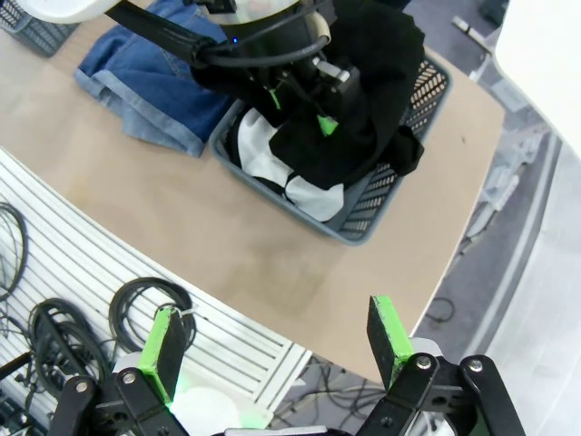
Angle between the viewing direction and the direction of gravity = 8°
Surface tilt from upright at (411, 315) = 90°
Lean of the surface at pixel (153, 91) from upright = 64°
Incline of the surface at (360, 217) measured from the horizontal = 87°
